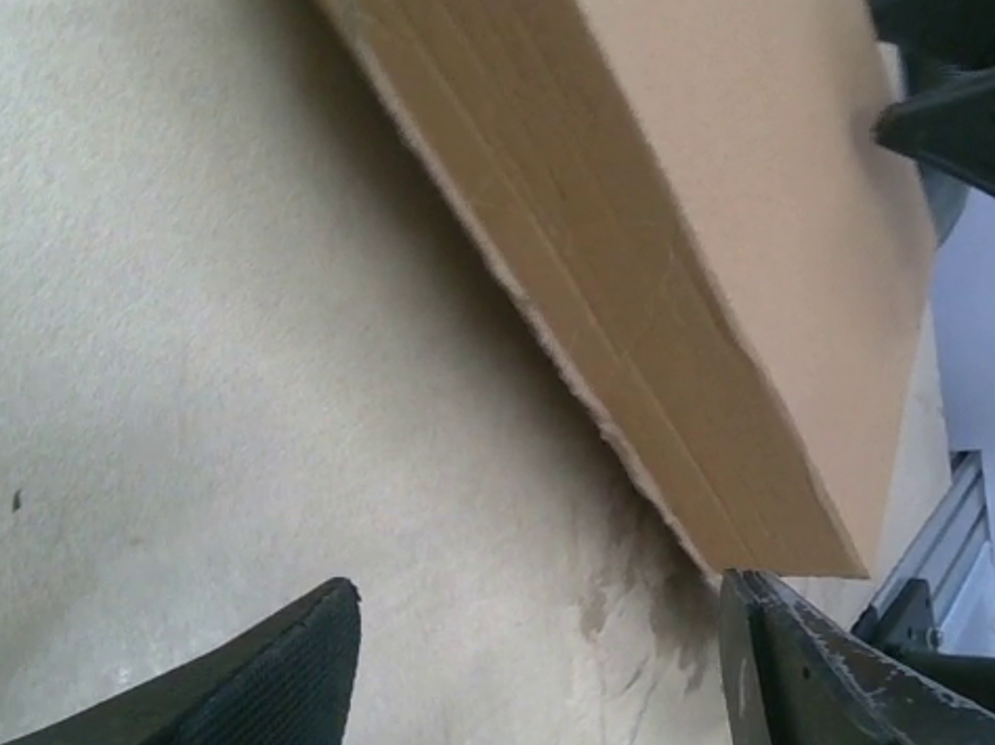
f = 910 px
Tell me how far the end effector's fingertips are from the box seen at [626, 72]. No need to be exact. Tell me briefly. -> That's about 4 in.
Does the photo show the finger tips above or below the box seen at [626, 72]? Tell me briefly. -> The finger tips appear below the box seen at [626, 72] in the photo.
